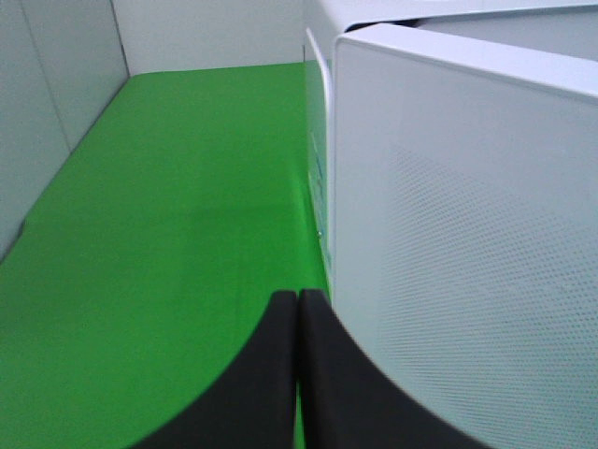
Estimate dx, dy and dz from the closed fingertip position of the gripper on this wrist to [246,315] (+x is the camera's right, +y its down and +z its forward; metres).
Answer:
(-0.048, 0.073, 0.314)

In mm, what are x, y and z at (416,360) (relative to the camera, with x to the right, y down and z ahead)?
(71, 93, 275)

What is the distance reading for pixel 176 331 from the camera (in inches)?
16.64

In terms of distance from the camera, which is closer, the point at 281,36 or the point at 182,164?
the point at 182,164

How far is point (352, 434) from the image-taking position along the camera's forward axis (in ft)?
0.200

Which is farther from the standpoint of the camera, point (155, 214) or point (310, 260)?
point (155, 214)

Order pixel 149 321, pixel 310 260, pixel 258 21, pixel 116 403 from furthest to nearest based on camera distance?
pixel 258 21, pixel 310 260, pixel 149 321, pixel 116 403

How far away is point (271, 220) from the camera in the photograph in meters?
0.569

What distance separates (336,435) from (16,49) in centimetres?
67.2

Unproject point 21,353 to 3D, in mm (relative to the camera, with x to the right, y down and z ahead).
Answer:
(-245, 132, 414)

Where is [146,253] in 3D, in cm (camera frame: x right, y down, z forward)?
(-17.2, 5.7, 52.8)

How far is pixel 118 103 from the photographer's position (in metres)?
0.954

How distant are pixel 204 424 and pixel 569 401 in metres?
0.186

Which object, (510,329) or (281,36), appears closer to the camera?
(510,329)

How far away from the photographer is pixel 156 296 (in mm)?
465

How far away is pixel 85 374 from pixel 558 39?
16.25 inches

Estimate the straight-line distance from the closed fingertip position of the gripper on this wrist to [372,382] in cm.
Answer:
4.6

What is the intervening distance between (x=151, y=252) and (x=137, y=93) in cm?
61.2

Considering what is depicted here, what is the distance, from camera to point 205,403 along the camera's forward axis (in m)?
0.071

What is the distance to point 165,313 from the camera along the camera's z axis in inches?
17.47

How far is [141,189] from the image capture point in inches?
25.84

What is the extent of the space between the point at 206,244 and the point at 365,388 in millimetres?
475

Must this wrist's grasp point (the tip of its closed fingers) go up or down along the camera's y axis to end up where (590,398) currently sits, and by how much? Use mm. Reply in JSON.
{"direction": "down", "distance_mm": 45}

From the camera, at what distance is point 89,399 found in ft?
1.205

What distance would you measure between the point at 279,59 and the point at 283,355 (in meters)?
1.020

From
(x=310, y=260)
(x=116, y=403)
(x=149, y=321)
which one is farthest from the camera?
(x=310, y=260)

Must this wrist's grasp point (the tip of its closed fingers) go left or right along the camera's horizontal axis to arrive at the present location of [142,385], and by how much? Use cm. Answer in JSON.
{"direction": "left", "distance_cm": 12.5}
